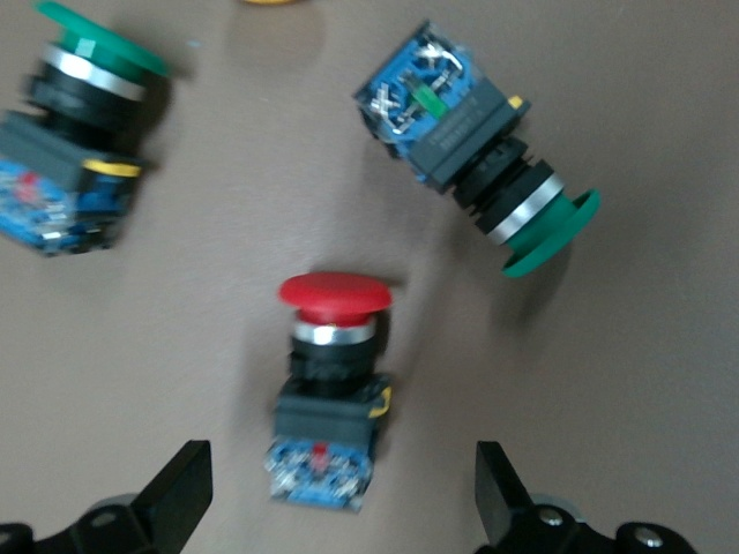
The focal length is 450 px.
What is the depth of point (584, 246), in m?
0.164
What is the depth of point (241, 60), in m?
0.167
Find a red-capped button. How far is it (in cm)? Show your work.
Location: (329, 299)
Opposite edges: (282, 299), (390, 299)
Size in pixels = 390 - 282 = 108 px
True size ≈ 3.6 cm
Depth = focal length * true size / size in pixels = 450 * 3.6 / 108 = 15.0 cm
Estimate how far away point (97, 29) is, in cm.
13.8
